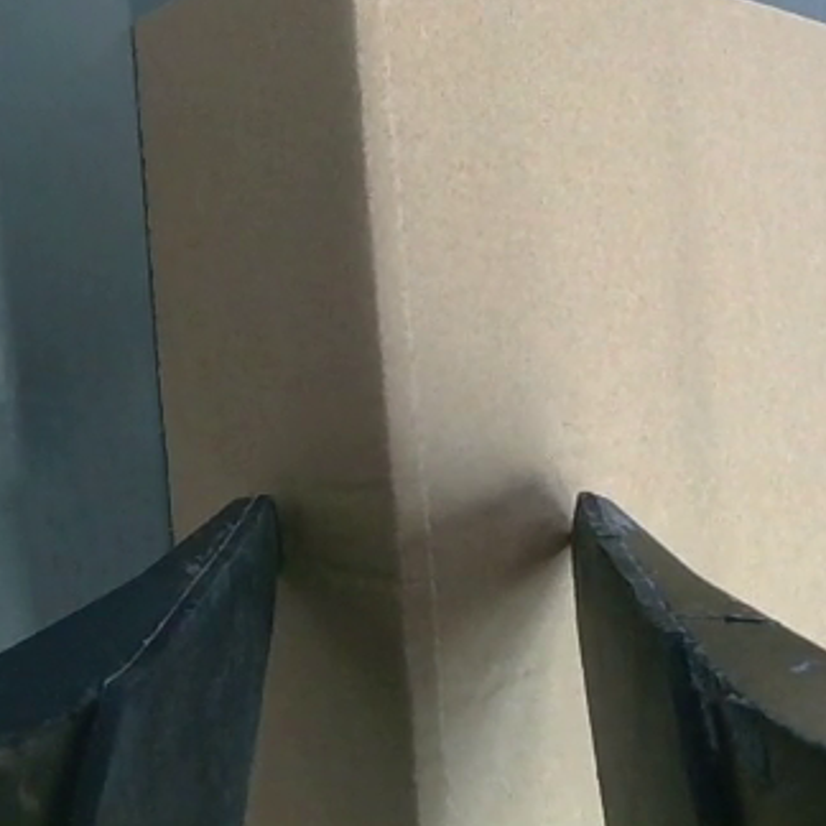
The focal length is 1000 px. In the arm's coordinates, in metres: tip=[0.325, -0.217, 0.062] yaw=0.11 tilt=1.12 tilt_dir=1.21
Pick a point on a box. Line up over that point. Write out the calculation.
Box: at (531, 220)
Where the gripper would land: (422, 522)
Offset right in the picture: about 0.008 m
Offset up in the picture: about 0.044 m
Picture right, in the arm's axes = (cos(yaw), sin(yaw)) = (cos(0.11), sin(0.11)) = (0.994, 0.110)
Picture up, in the arm's axes = (-sin(yaw), cos(yaw)) = (-0.110, 0.994)
Move = offset right * picture right + offset up * picture up = 0.008 * (0.994, 0.110) + 0.044 * (-0.110, 0.994) = (0.003, 0.045) m
Goal = tip + move = (0.325, -0.217) + (0.003, 0.045) = (0.328, -0.172) m
Length of the move = sqrt(0.003^2 + 0.045^2) = 0.045 m
Lined up before the move (within 0.02 m)? 0.045 >= 0.02, so no
